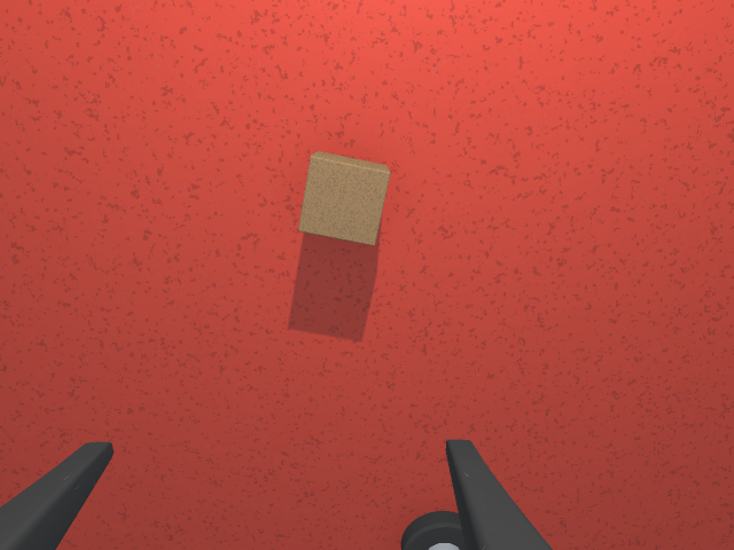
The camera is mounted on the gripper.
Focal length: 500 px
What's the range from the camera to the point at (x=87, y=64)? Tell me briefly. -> Roughly 40.6 cm from the viewpoint.
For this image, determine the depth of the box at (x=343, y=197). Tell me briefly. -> Maybe 37.7 cm.
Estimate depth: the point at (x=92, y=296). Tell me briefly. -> Depth: 46.6 cm.
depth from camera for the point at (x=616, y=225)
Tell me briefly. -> Somewhere near 45.3 cm.
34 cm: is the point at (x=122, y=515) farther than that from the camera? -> yes
